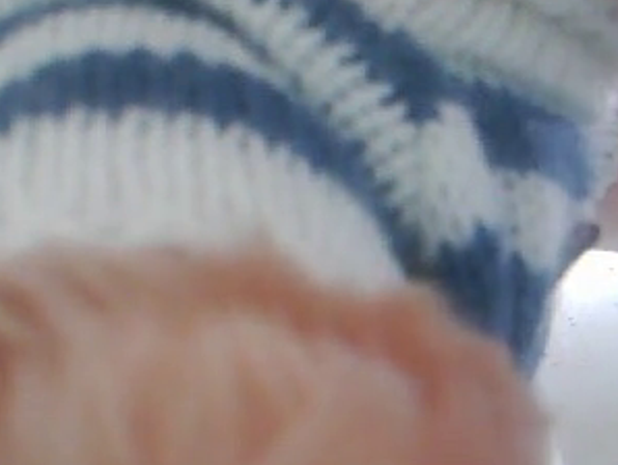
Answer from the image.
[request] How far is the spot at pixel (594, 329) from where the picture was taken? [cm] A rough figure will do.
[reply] 58
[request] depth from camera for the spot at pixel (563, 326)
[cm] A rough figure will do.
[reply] 56
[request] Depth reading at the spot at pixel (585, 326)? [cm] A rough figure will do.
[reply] 58
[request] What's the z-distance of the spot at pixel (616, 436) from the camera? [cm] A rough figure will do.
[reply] 57
